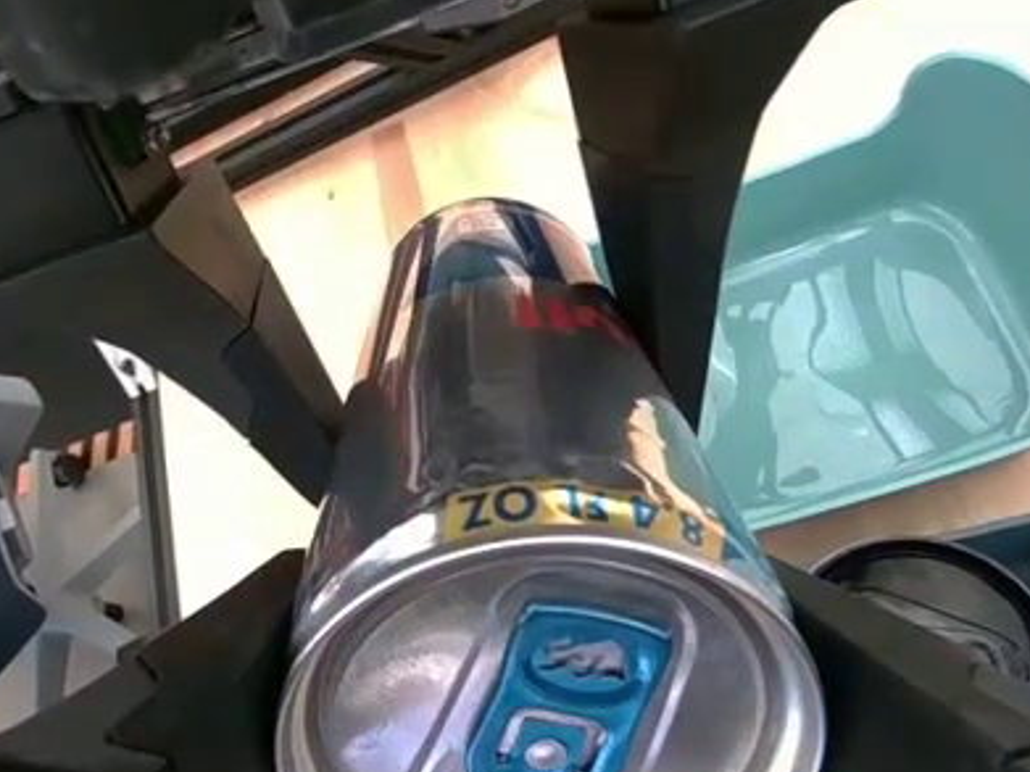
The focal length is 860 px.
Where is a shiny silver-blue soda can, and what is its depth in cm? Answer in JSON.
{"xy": [546, 580], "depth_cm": 7.7}
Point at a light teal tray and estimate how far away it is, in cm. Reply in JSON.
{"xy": [915, 293], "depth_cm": 35.2}
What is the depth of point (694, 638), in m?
0.079
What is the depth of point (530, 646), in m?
0.079
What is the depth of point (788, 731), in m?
0.080
